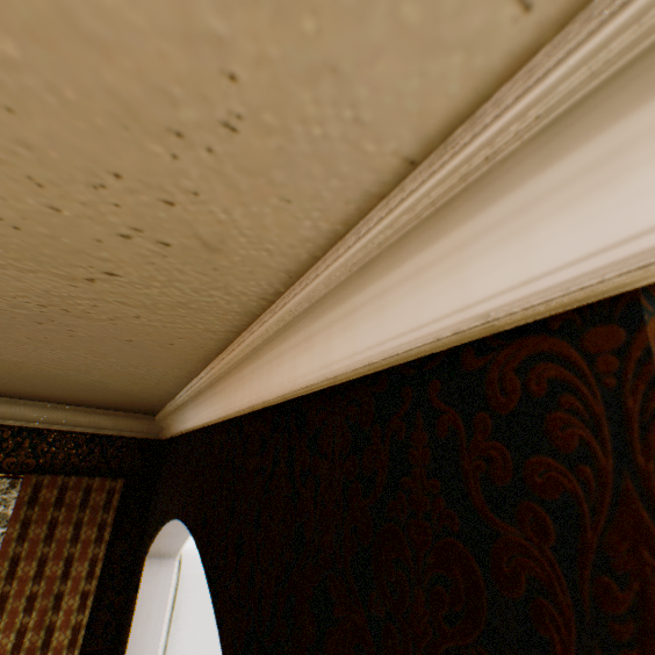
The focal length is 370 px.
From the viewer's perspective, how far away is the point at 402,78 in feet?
1.32

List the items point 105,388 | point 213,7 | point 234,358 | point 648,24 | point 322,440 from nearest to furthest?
point 648,24 → point 213,7 → point 322,440 → point 234,358 → point 105,388

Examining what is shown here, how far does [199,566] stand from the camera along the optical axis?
3320mm

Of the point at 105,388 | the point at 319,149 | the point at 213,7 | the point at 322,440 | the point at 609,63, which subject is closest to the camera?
the point at 609,63

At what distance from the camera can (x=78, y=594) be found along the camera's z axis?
3.02m

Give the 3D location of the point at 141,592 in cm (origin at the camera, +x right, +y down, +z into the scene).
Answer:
(-152, 217, 300)

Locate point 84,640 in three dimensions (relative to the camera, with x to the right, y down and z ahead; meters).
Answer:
(-2.00, 2.59, 3.03)

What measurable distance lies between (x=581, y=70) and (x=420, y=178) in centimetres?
19

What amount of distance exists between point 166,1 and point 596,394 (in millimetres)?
550

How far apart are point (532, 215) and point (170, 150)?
0.47 metres

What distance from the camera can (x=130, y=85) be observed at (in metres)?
0.44

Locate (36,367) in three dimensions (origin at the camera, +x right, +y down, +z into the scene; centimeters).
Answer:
(-149, 21, 195)

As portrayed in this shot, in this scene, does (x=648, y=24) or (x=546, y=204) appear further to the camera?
(x=546, y=204)

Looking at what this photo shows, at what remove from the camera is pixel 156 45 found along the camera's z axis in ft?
1.31

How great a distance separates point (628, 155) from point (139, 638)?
13.4 feet

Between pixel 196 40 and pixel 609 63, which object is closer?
pixel 609 63

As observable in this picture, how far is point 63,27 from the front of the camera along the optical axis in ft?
1.28

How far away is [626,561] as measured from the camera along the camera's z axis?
299 millimetres

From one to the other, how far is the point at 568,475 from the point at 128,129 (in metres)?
0.65

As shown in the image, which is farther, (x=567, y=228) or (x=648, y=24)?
(x=567, y=228)

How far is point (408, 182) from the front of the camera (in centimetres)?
52

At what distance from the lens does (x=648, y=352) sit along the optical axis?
32 cm

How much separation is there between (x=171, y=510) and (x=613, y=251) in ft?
8.81
